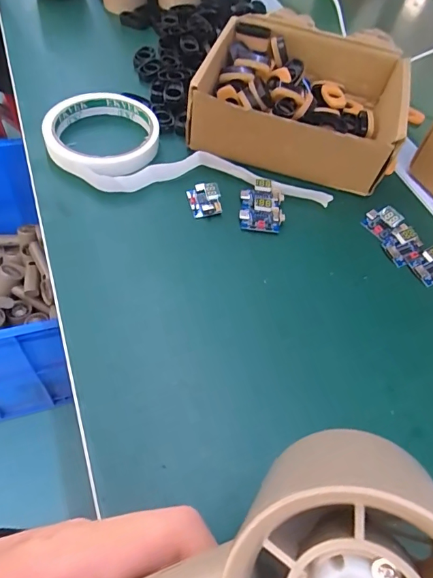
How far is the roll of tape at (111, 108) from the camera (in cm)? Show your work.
Edges: (42, 134), (159, 134)
Actual size ~ 9.6 cm
Apparent size = 159 - 42 = 117 px
Focal length ~ 420 px
Depth = focal length * actual size / apparent size = 420 * 9.6 / 117 = 34.5 cm
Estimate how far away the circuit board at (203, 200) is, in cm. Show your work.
Edges: (186, 196), (220, 196)
Actual size ~ 2.6 cm
Apparent size = 220 - 186 = 34 px
Depth = focal length * actual size / apparent size = 420 * 2.6 / 34 = 32.1 cm
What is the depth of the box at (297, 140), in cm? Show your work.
Edges: (192, 77), (406, 136)
Actual size ~ 19.7 cm
Apparent size = sqrt((406 - 192)**2 + (136 - 77)**2) = 222 px
Depth = focal length * actual size / apparent size = 420 * 19.7 / 222 = 37.3 cm
